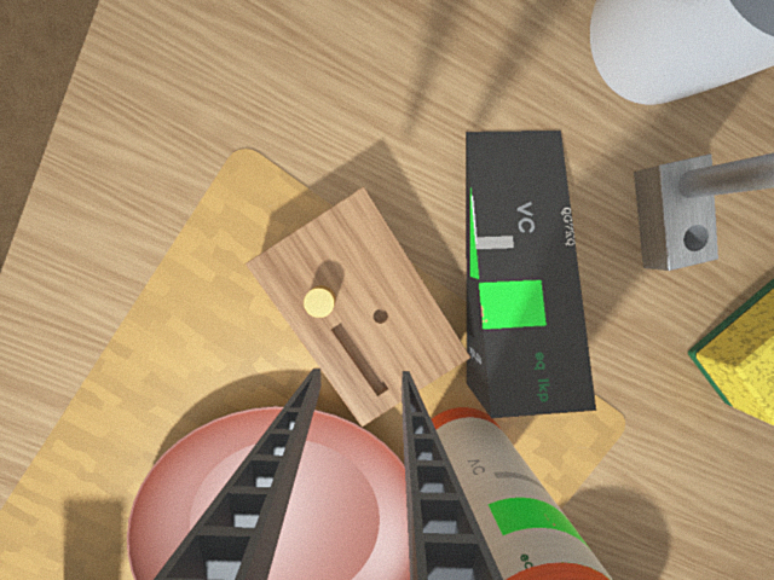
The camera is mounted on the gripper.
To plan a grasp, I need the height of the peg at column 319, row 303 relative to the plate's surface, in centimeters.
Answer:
1.3
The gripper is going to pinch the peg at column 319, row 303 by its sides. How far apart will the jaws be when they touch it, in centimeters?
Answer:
1.7
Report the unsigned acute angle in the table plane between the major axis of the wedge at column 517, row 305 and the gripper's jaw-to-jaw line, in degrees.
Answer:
86
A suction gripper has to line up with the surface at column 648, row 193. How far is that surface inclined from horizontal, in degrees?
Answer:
90
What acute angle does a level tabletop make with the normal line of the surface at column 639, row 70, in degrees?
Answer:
5
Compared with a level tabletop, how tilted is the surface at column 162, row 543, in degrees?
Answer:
22
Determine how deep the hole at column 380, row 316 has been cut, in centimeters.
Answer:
0.6
